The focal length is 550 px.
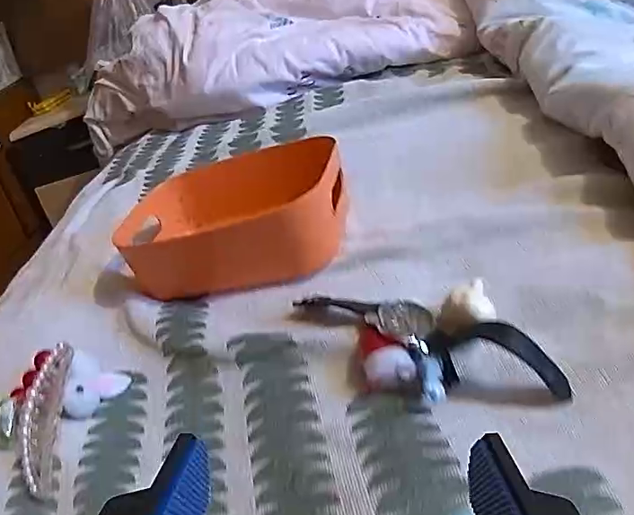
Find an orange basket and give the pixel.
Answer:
(238, 222)

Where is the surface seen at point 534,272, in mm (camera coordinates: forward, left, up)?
(366, -151, -8)

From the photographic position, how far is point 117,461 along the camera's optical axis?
1.086 ft

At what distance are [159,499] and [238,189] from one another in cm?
47.7

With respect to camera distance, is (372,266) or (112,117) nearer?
(372,266)

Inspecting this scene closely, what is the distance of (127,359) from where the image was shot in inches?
16.58

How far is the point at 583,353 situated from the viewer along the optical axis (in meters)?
0.30

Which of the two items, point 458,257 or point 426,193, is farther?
point 426,193

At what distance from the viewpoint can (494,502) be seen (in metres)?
0.09

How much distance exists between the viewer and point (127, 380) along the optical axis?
39.9 centimetres

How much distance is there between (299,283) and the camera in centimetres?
44.0

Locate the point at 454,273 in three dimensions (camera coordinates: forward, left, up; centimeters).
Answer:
(39.6, -10.0, -1.1)

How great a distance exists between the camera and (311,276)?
44.4cm

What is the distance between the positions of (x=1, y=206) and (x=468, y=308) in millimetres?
1604

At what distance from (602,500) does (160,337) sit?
32.8cm

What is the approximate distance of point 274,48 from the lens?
2.754ft

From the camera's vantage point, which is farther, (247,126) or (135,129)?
(135,129)

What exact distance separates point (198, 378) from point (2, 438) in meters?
0.17
